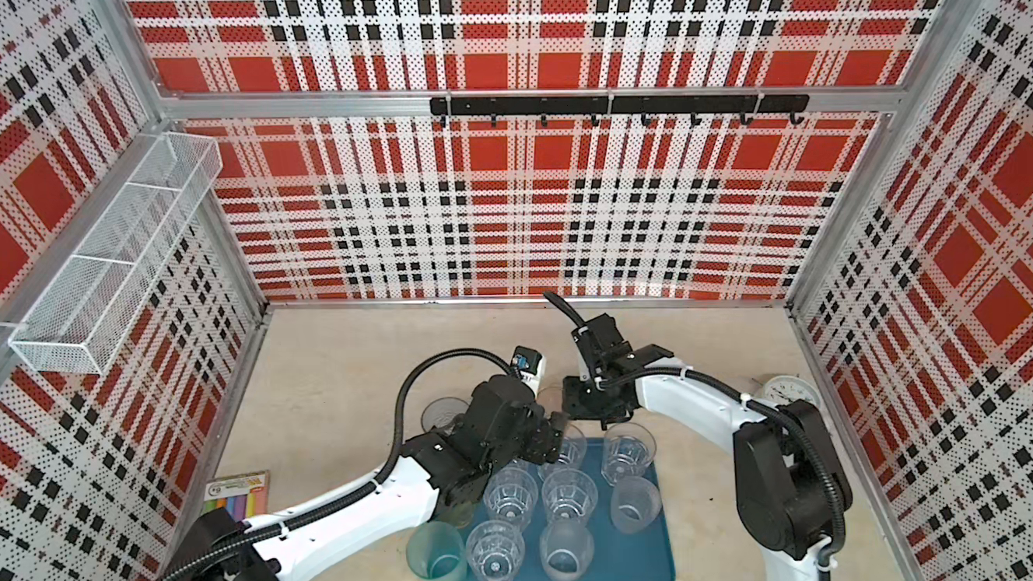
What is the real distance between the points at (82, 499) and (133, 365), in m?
0.209
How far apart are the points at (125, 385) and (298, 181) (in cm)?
45.4
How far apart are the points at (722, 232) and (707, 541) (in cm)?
61.3
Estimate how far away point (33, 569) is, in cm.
68.4
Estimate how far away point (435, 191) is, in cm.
107.0
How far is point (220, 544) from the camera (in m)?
0.438
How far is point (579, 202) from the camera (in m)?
1.104
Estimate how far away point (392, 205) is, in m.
1.097
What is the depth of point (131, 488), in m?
0.863
